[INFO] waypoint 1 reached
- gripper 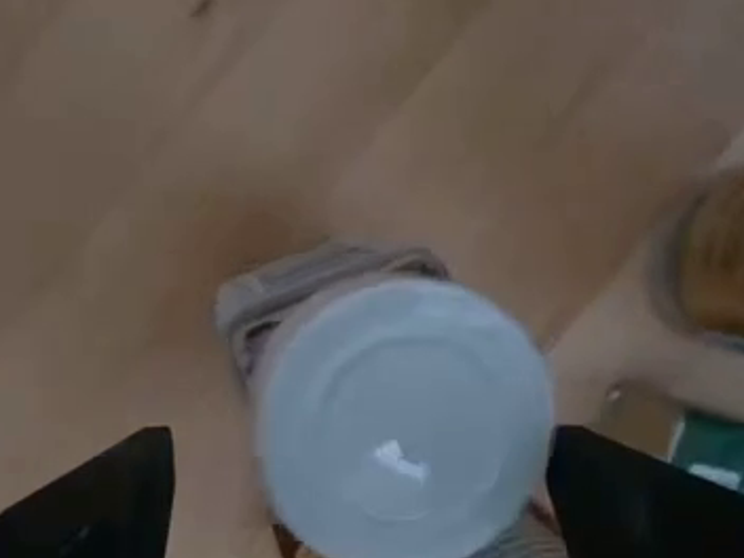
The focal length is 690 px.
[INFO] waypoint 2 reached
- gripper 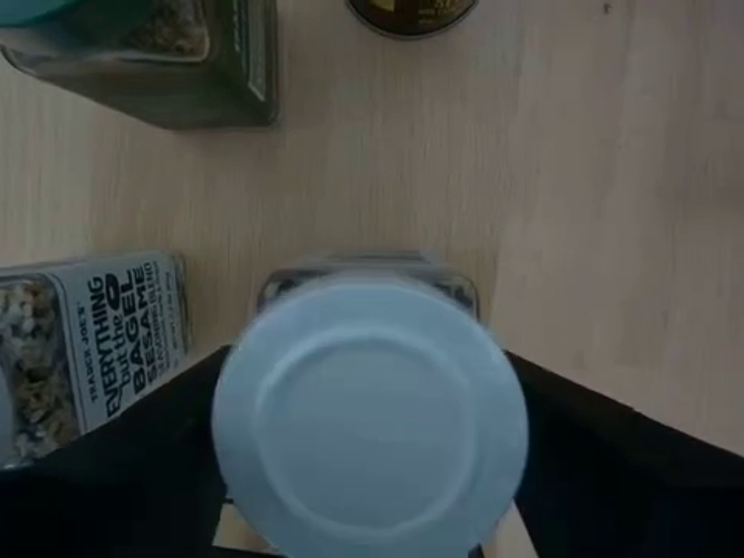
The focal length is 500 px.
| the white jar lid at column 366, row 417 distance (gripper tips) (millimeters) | 39 |
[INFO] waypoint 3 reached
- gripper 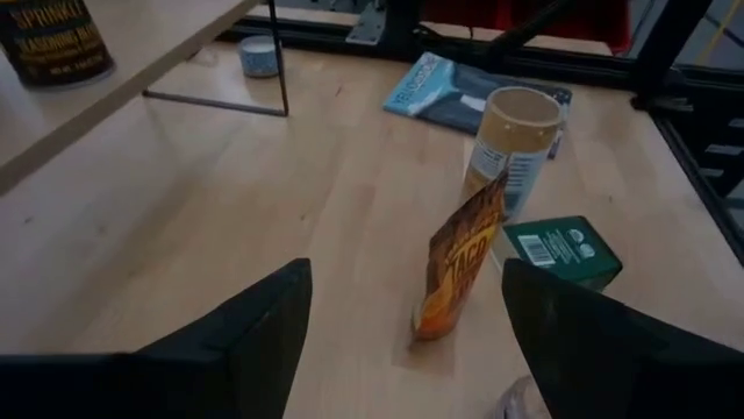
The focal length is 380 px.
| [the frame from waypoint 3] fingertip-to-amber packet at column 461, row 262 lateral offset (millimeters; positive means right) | 39 |
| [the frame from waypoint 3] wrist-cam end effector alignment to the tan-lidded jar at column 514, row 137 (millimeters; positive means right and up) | (93, 13) |
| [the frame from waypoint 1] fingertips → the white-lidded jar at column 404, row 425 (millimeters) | 10 |
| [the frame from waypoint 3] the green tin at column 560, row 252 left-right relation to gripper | right |
